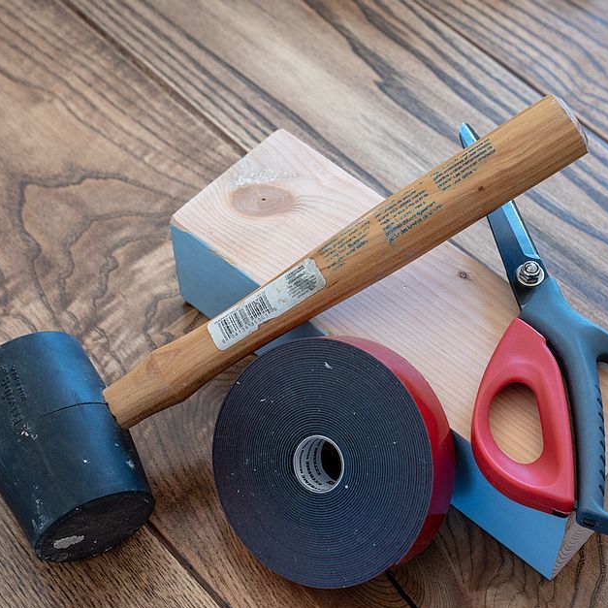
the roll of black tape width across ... 117 mm
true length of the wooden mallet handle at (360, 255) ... 255 mm
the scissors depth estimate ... 709 mm
